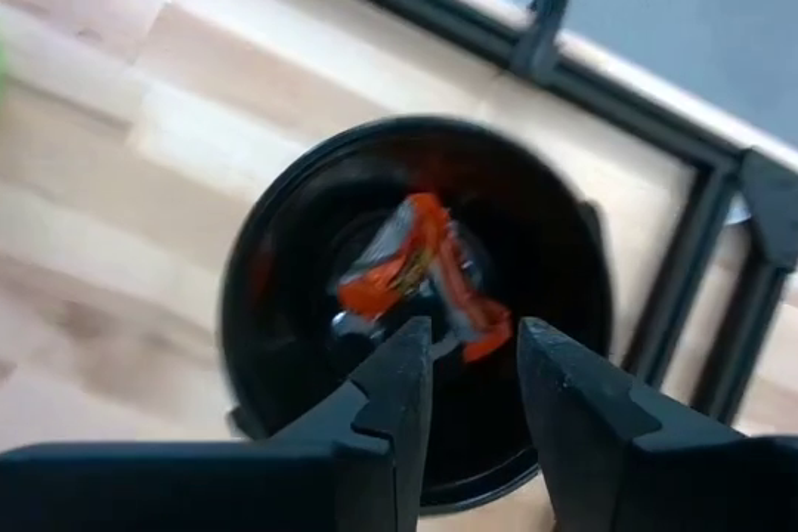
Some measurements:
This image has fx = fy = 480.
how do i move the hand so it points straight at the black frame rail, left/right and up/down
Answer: Relative to where the gripper currently aims, the black frame rail lies 17.3 centimetres to the right and 0.5 centimetres up.
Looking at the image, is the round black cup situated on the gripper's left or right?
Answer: Compared with the jaws, the round black cup is off to the right.
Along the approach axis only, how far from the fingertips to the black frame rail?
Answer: Counting only the direction the gripper points, the black frame rail is ahead of the jaw tips by 20.5 centimetres.
